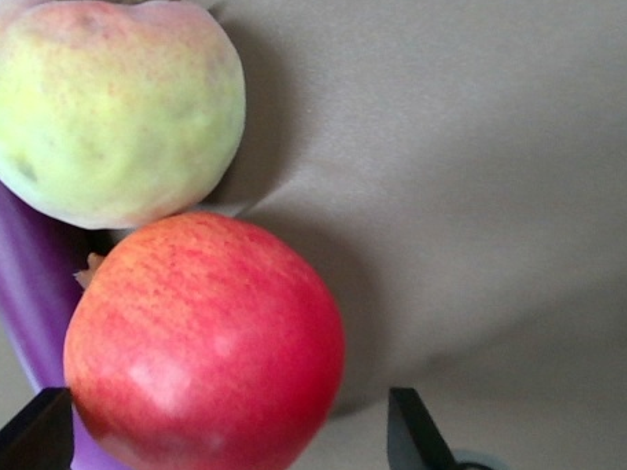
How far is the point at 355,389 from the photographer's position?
190mm

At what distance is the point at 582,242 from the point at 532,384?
0.047 meters

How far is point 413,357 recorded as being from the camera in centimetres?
18.4

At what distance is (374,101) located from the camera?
6.88 inches

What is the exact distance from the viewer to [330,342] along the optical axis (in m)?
0.144

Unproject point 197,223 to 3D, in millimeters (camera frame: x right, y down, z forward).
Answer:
(-32, -3, 144)

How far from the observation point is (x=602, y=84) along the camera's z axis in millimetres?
158

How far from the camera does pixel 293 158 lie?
0.605 feet

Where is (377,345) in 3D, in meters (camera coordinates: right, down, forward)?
(0.021, 0.038, 0.186)

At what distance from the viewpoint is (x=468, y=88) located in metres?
0.167

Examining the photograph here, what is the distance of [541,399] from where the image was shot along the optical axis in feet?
0.574

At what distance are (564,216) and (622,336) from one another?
0.128 feet

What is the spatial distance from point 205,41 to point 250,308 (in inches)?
2.86

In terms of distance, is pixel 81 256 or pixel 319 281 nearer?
pixel 319 281

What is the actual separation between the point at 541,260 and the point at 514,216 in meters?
0.015

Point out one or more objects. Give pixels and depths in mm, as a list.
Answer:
- apple (206, 353): 127 mm

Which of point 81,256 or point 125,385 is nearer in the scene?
point 125,385

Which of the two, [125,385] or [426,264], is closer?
[125,385]
